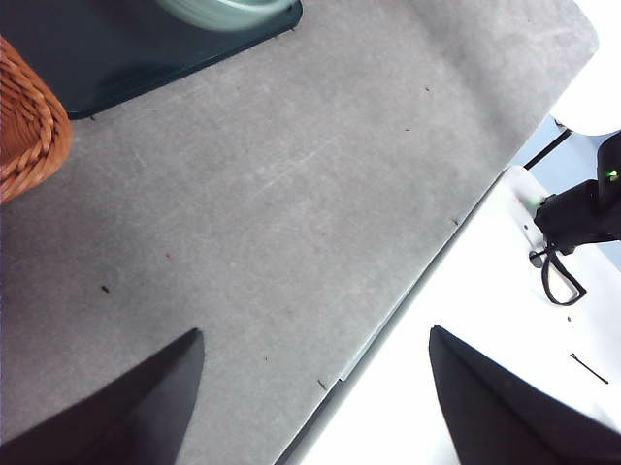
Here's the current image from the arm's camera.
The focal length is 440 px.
distant one of the spot at [441, 133], the spot at [344, 227] ... The spot at [441, 133].
the spot at [124, 71] to the spot at [420, 436] dist ... 353 mm.
the spot at [420, 436] distance to camera ... 340 mm.
camera range to the spot at [124, 71] ... 325 mm.
true distance the spot at [341, 230] to the spot at [441, 133] ... 191 mm.
